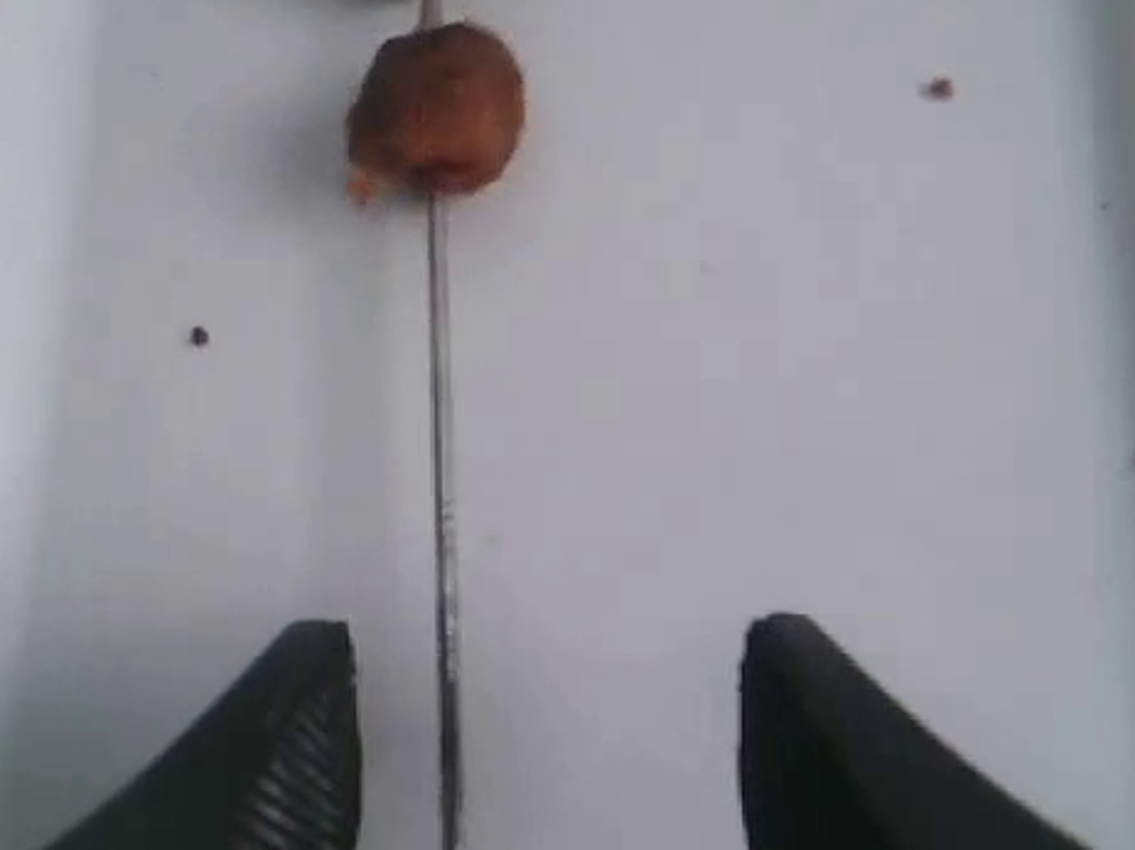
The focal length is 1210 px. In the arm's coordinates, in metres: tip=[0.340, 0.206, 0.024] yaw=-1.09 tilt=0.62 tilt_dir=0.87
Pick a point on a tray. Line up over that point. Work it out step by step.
Tray: pixel (829, 342)
Where the gripper would land: (628, 691)
Offset right in the picture ≈ 0.028 m
Offset up in the picture ≈ 0.046 m
Picture right, in the arm's axes = (cos(yaw), sin(yaw)) = (cos(-1.09), sin(-1.09)) = (0.462, -0.887)
Picture up, in the arm's axes = (-sin(yaw), cos(yaw)) = (0.887, 0.462)
Move = offset right × picture right + offset up × picture up = 0.028 × (0.462, -0.887) + 0.046 × (0.887, 0.462) = (0.054, -0.004) m
Goal = tip + move = (0.340, 0.206) + (0.054, -0.004) = (0.394, 0.202) m
Length of the move = √(0.054² + (-0.004)²) = 0.054 m
Lined up before the move (within 0.02 m)? 0.054 ≥ 0.02, so no
